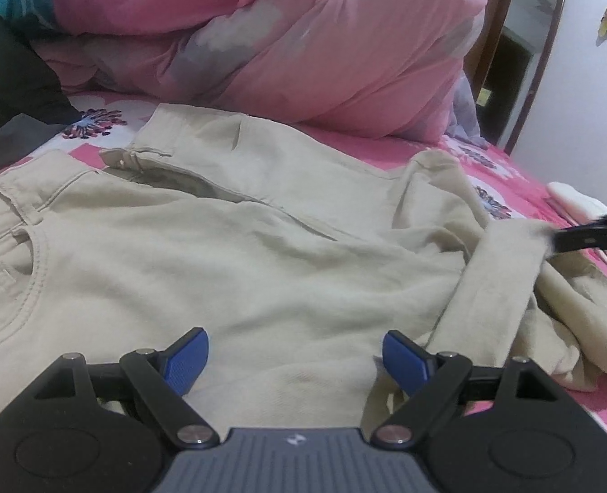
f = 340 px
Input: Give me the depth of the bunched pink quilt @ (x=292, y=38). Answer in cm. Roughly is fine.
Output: About 37 cm from the camera.
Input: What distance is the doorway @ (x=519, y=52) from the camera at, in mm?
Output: Depth: 2326 mm.
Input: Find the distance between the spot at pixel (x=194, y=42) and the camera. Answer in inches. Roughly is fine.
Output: 15 in from the camera.
